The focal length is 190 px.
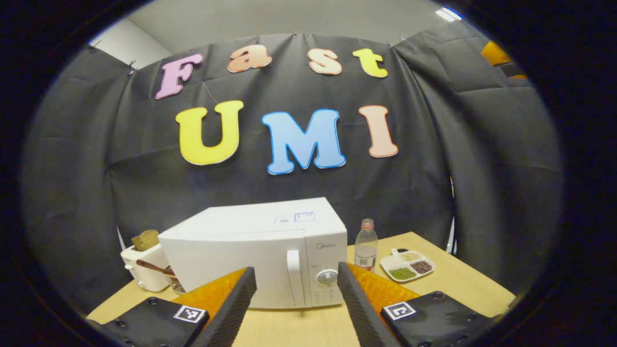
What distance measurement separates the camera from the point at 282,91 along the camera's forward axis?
2.745 feet

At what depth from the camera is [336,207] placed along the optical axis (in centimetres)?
85.4

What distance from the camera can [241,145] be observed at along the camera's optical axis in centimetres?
79.6

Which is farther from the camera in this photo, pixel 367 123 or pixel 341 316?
pixel 367 123

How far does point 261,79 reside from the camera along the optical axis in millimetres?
820

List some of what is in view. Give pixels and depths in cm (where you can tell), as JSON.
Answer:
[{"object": "white toaster", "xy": [151, 280]}, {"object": "clear bottle", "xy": [365, 245]}, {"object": "white microwave", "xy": [264, 251], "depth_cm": 31.0}, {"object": "dial", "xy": [328, 277], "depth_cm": 31.2}, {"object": "wooden table", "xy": [292, 336]}]

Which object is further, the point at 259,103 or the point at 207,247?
the point at 259,103

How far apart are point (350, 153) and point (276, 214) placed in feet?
1.88

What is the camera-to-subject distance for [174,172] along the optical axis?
27.65 inches

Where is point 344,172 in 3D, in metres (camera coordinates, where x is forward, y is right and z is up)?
(0.873, 0.178, 0.009)

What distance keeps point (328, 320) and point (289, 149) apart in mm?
783

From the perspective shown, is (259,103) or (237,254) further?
(259,103)

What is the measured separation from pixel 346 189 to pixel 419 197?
461mm

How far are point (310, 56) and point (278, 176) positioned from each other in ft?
2.73

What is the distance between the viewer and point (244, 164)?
79.8 cm

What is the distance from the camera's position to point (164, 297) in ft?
1.01

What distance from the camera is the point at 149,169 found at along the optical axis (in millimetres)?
652

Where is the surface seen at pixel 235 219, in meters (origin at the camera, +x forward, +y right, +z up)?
(0.424, -0.188, -0.134)
